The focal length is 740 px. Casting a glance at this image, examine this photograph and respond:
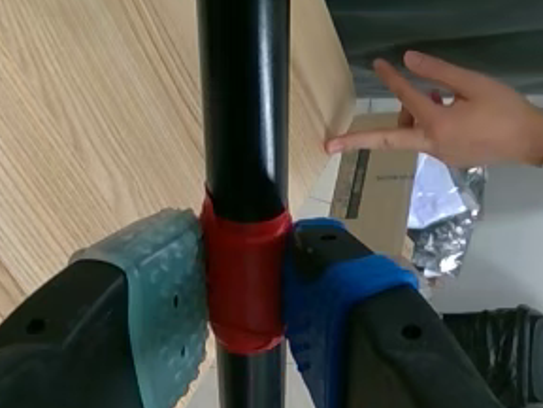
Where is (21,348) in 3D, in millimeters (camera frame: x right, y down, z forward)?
(-27, 16, 82)

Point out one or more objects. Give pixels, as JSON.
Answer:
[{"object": "red band", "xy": [246, 271]}]

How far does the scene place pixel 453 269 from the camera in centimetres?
208.3

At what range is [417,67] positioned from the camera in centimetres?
64.8

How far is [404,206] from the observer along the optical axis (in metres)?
1.958

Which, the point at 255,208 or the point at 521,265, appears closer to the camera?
the point at 255,208

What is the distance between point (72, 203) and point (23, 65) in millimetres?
78

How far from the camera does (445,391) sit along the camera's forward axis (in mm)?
75

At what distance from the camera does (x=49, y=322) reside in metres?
0.088

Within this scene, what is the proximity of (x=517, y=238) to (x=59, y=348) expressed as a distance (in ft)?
7.600

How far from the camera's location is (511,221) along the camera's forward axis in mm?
2276

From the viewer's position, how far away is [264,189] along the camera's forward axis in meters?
0.114

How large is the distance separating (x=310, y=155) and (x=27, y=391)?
563mm

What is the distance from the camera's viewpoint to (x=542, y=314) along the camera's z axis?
2011mm

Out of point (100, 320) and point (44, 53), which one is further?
point (44, 53)

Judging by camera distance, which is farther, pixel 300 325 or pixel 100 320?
pixel 300 325

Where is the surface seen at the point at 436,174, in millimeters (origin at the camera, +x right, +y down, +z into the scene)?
(454, -79, 2011)

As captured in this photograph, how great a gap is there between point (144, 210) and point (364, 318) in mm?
384
